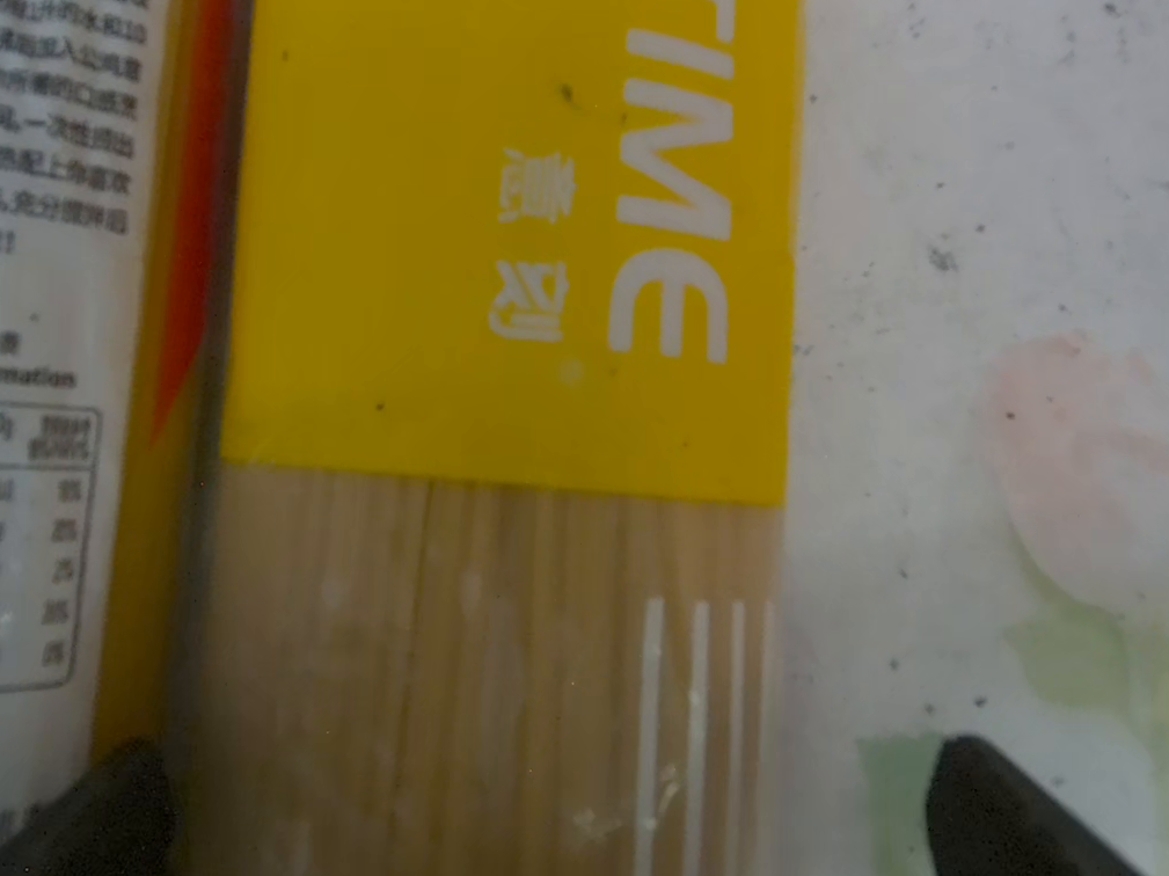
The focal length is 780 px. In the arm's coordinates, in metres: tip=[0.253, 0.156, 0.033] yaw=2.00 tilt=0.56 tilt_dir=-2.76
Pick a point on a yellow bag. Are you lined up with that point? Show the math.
Yellow bag: pixel (518, 85)
Spot straight below the gripper: (541, 784)
Error right in the picture ≈ -0.002 m
Error up in the picture ≈ 0.080 m
Picture right, in the arm's axes = (cos(yaw), sin(yaw)) = (cos(2.00), sin(2.00)) = (-0.416, 0.909)
Picture up, in the arm's axes = (-sin(yaw), cos(yaw)) = (-0.909, -0.416)
Move = error right × picture right + error up × picture up = -0.002 × (-0.416, 0.909) + 0.080 × (-0.909, -0.416) = (-0.072, -0.035) m
New position = tip + move = (0.253, 0.156) + (-0.072, -0.035) = (0.181, 0.121) m
Distance to move = √((-0.072)² + (-0.035)²) = 0.080 m
Lined up (within 0.02 m)? 0.080 ≥ 0.02, so no
